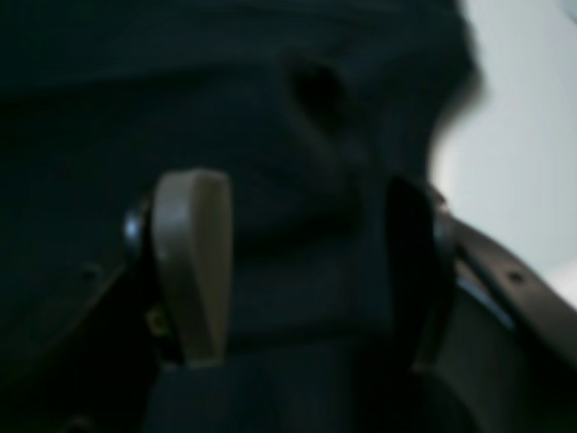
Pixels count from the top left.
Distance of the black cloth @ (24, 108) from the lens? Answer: ~7.7 inches
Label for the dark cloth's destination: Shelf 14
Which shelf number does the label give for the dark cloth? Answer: Shelf 14
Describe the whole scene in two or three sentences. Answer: A dark, wrinkled piece of fabric fills most of a blurry close-up view. Two dark gripper fingers reach in from the lower left and lower right, and a pale surface shows at the right side.
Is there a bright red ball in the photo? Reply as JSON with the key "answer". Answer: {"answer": "no"}
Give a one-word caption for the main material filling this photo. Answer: Fabric
